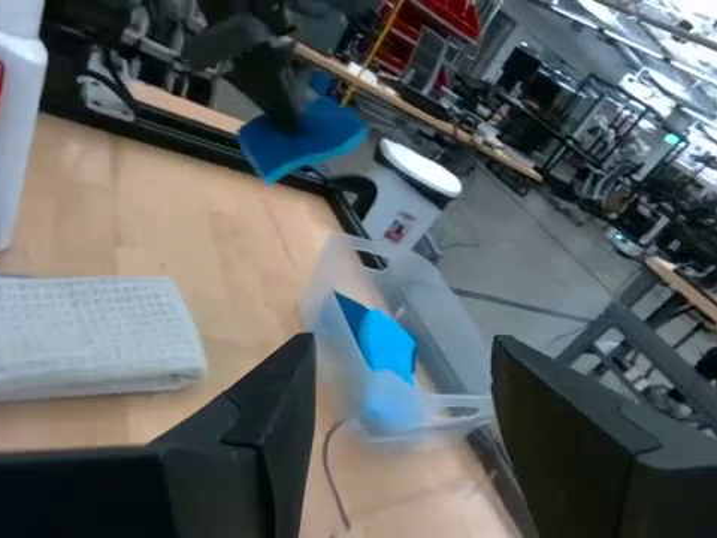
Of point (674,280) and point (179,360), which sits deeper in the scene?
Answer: point (674,280)
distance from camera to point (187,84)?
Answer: 212 centimeters
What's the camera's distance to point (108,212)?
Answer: 45 centimeters
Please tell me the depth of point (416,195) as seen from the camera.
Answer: 220 centimeters
